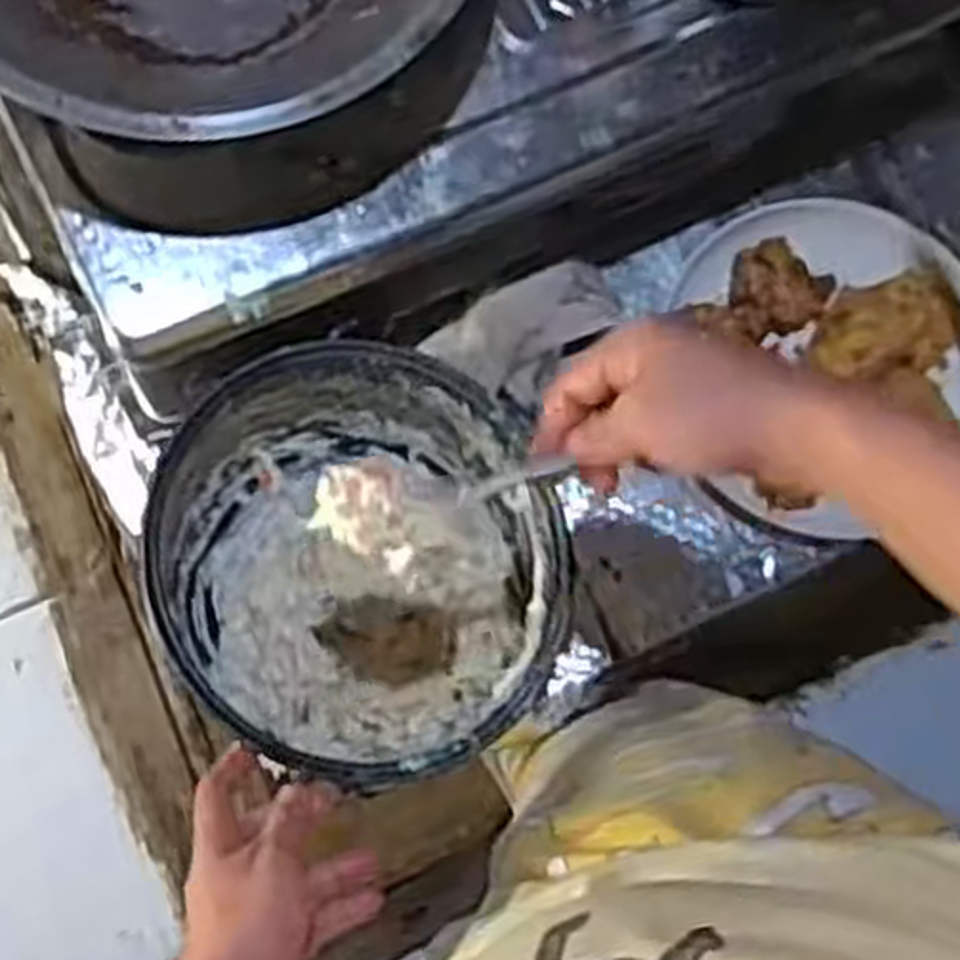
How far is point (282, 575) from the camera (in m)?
0.737
